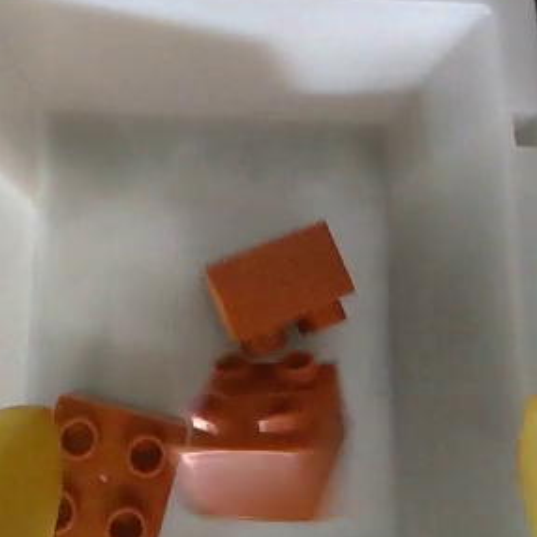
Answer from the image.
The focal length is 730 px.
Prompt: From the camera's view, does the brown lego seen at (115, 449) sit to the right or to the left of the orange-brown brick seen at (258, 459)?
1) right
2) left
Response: 2

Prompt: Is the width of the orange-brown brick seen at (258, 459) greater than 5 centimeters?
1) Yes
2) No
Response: 2

